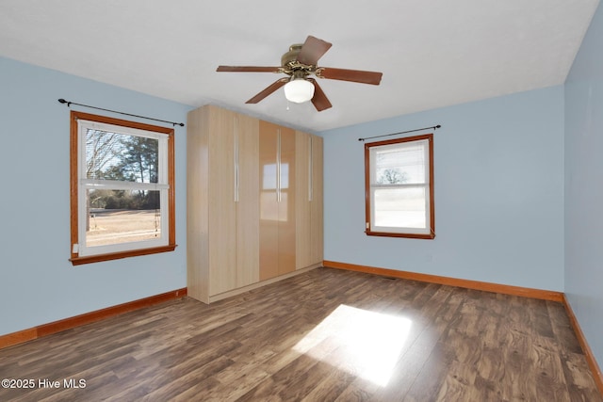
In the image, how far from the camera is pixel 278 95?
139 inches

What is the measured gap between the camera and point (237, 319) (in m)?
3.02

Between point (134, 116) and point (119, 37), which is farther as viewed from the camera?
point (134, 116)

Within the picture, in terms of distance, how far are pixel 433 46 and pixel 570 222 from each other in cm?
243

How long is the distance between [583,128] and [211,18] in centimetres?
326

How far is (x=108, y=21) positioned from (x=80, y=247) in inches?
88.1

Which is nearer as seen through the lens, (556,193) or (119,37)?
(119,37)

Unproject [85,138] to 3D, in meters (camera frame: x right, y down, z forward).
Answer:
(-2.38, -0.68, 3.04)

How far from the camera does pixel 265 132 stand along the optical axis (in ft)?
14.0

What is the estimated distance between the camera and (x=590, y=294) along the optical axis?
7.13 feet

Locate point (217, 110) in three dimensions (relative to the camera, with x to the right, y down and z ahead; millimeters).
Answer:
(-1104, -1184, 3619)

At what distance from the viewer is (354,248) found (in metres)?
5.09

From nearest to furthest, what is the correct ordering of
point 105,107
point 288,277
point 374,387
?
point 374,387
point 105,107
point 288,277

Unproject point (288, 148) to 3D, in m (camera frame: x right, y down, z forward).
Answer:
(-0.22, -0.90, 4.71)

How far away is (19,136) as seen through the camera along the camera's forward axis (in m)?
2.60

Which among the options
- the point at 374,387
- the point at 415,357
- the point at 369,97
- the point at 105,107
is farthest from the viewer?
the point at 369,97

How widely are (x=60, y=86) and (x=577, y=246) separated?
541 cm

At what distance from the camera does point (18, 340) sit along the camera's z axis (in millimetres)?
2557

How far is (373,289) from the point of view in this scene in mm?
3988

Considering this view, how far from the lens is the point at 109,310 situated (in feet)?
10.2

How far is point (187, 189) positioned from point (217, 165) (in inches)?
24.3

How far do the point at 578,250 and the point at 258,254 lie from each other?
11.9ft

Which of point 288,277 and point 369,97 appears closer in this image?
point 369,97
